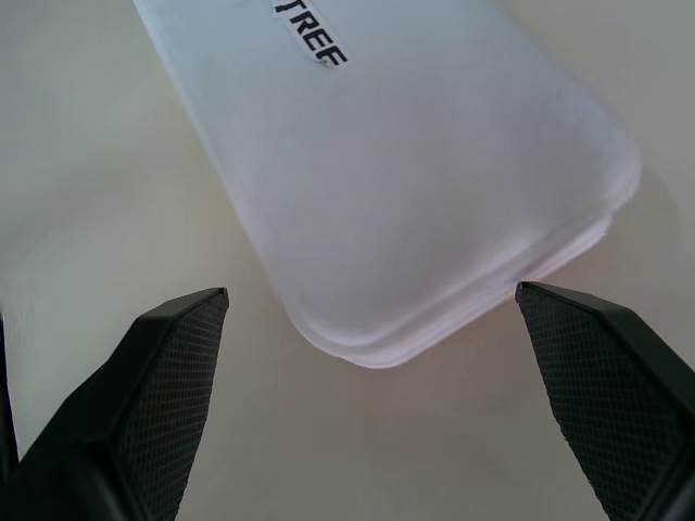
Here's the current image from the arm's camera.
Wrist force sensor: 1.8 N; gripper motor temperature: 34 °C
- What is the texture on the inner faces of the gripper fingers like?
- The inner faces have a fine grid-like texture.
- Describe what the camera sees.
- A smooth white object with rounded corners lies on a plain pale surface, with a label near the top edge showing black capital letters. Two black gripper fingers reach in from the lower left and lower right, and the gap between them is open.
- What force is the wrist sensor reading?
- The wrist force sensor is reading 1.8 N.
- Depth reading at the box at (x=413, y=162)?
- Depth: 0.104 m.
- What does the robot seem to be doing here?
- Reaching for a white object
